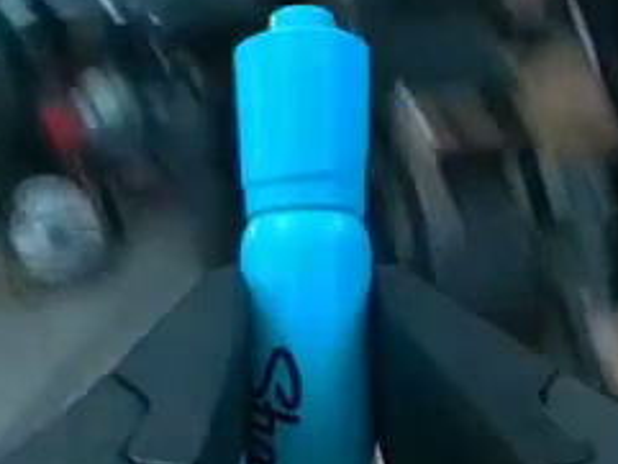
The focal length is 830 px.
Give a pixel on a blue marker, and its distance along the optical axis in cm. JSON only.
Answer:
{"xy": [293, 288], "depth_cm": 9.6}

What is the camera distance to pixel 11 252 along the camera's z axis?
4539mm

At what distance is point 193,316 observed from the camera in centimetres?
8.9

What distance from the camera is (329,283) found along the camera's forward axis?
0.096 meters

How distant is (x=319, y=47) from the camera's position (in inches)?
3.92

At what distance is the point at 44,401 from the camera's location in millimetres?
3231

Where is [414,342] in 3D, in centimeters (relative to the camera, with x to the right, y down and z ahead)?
(1.0, 1.1, 8.6)

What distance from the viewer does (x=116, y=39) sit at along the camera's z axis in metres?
4.155

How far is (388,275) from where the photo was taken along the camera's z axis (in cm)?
10.4

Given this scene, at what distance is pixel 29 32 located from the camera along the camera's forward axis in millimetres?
4228

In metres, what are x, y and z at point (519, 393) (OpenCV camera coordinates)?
(0.018, 0.014, 0.074)
